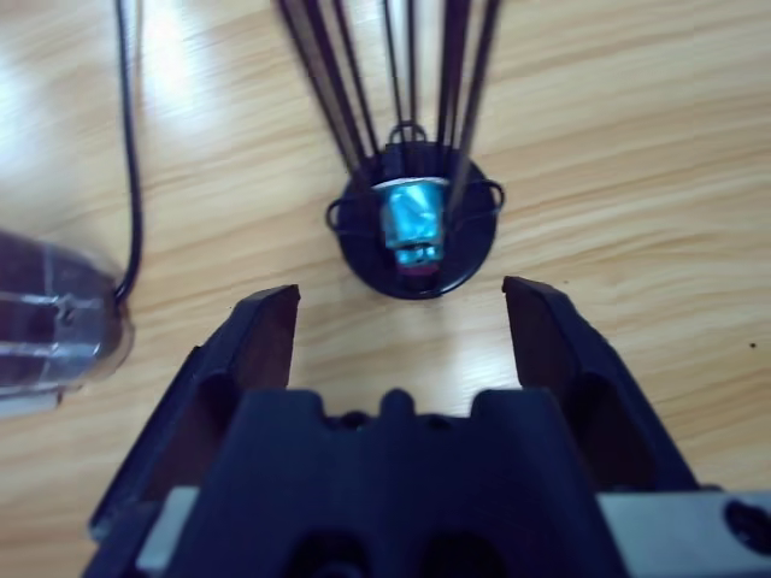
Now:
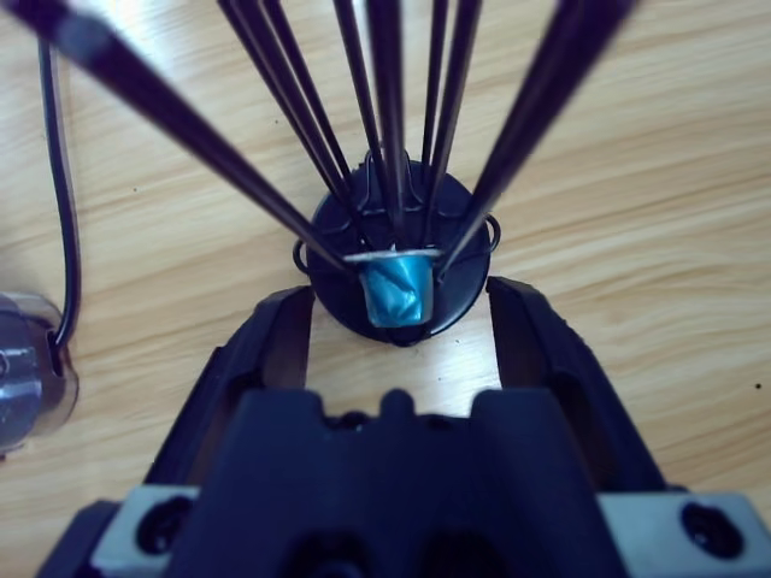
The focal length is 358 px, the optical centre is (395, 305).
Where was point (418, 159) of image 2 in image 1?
[435, 139]
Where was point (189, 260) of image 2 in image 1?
[237, 227]
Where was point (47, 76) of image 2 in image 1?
[123, 74]
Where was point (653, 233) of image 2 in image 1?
[649, 204]
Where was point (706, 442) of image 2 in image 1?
[706, 397]
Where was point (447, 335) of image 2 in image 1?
[460, 293]
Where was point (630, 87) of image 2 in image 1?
[625, 79]
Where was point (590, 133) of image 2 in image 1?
[589, 118]
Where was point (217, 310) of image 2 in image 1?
[259, 269]
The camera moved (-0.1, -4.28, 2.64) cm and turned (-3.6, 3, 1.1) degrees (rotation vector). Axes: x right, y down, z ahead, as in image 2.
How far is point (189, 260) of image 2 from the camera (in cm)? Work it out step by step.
Match in image 1: (237, 227)
Lens distortion: small
Corrected for the turn = (237, 227) rotated by (3.6, -3, -1.1) degrees = (210, 204)
Shift in y = 204 - 260 = -56 px
Pixels from centre = 204 - 305 = -101 px
Depth = (focal length * move down - pixels from centre * move ahead) / shift = (358 * (-4.28) - (-101) * 2.64) / (-56) = (-1532.24 - (-266.64)) / (-56) = -1265.6 / (-56) = 22.6 cm
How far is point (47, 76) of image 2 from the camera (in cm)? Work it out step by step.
Match in image 1: (123, 74)
Lens distortion: too large to triangulate
Estimated depth ~ 22.9 cm
